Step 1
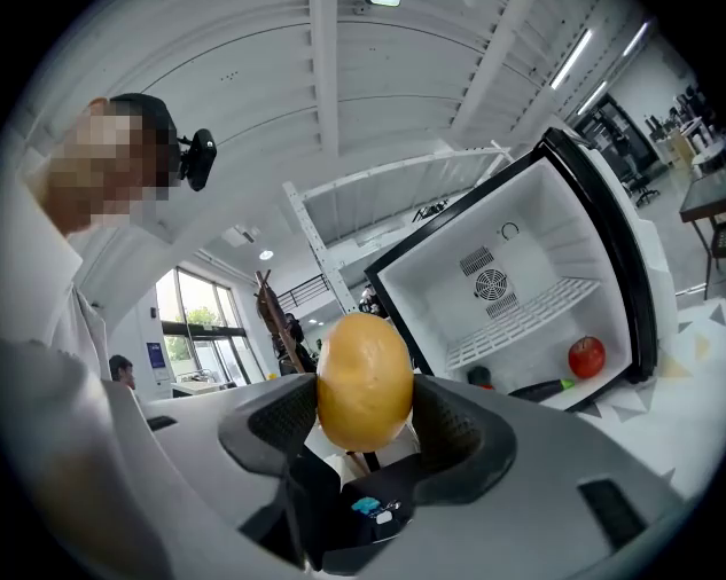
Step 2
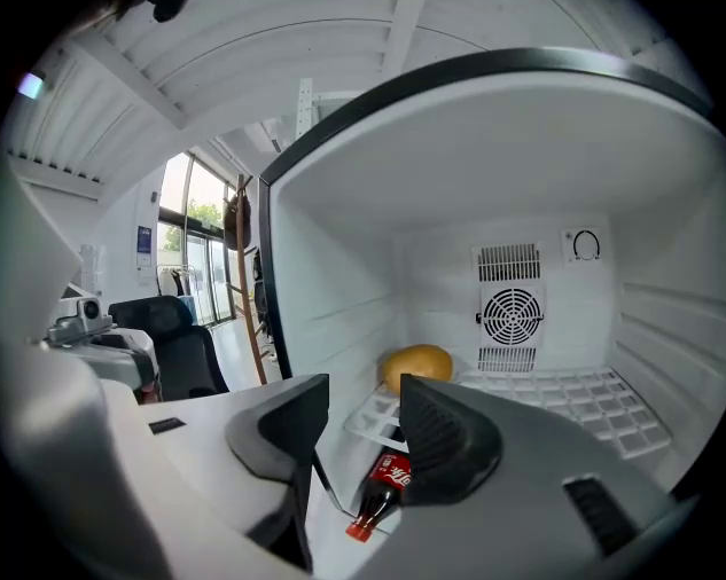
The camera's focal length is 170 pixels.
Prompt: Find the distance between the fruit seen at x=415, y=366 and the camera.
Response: Roughly 0.18 m.

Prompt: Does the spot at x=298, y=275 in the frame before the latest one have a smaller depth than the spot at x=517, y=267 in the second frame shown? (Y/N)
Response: N.

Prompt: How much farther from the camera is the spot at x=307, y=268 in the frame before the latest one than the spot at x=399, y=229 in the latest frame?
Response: 5.90 m.

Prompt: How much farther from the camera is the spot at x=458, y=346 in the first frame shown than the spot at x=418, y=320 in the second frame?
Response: 0.11 m.

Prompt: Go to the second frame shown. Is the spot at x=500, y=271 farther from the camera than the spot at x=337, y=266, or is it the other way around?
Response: The spot at x=500, y=271.

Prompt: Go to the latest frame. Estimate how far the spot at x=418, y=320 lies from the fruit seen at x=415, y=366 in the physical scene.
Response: Roughly 0.10 m.

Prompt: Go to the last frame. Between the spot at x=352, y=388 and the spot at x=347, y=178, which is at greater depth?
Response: The spot at x=352, y=388.

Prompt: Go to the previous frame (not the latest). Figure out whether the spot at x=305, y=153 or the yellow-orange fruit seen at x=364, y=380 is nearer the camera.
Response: The yellow-orange fruit seen at x=364, y=380.

